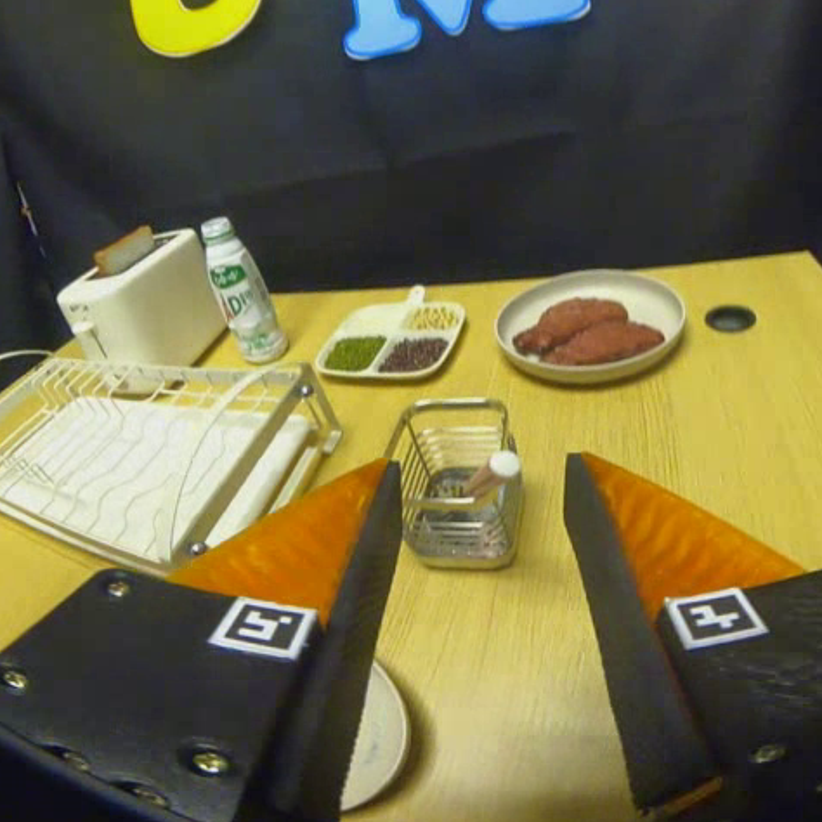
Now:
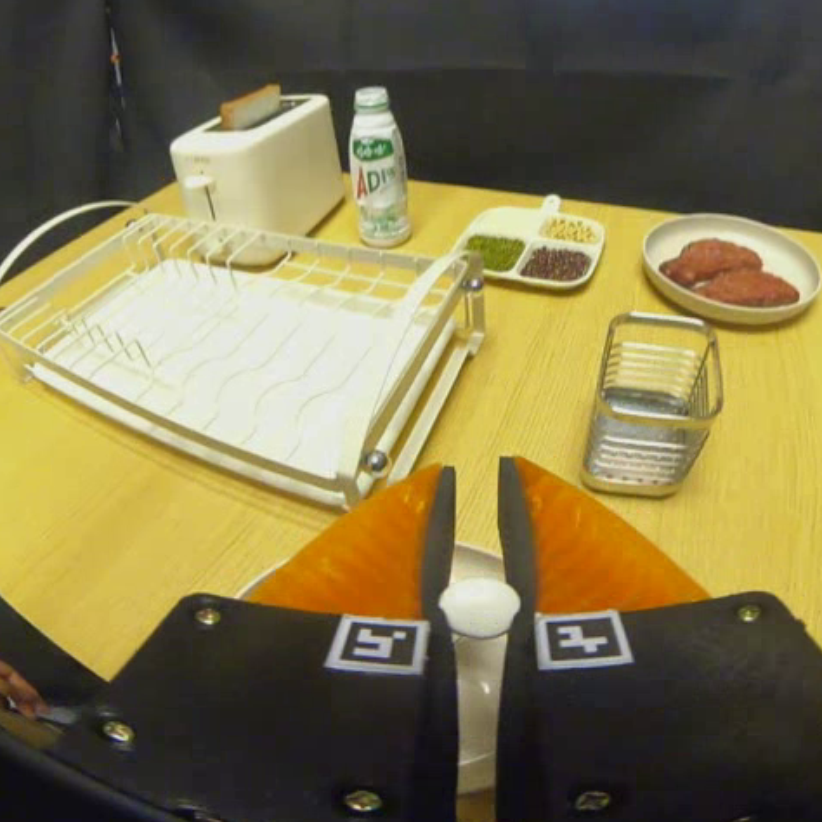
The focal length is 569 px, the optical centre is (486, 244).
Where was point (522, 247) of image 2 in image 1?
[383, 343]
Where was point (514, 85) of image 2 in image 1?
[368, 180]
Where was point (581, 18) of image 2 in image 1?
[417, 103]
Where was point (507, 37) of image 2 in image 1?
[350, 135]
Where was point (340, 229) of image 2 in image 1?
[227, 351]
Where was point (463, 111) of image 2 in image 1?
[328, 218]
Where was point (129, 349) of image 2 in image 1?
[39, 472]
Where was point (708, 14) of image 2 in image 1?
[539, 69]
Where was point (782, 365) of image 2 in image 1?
[644, 415]
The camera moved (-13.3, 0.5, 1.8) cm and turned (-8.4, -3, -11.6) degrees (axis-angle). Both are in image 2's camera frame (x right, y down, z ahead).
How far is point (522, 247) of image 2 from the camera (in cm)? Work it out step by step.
Same point in image 1: (383, 343)
Lens distortion: too large to triangulate
Depth by eye ≈ 61.6 cm
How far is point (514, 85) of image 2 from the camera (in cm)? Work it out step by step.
Same point in image 1: (368, 180)
Lens distortion: too large to triangulate
Depth by eye ≈ 78.1 cm
